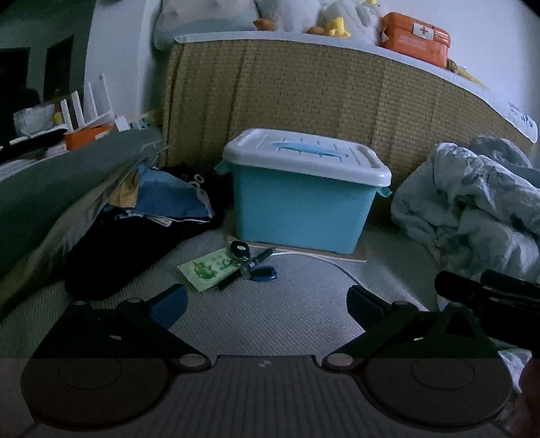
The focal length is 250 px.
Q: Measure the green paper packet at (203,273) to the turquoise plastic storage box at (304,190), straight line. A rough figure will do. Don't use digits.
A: Nineteen centimetres
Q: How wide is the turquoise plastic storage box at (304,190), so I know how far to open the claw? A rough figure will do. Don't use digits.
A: Twenty-two centimetres
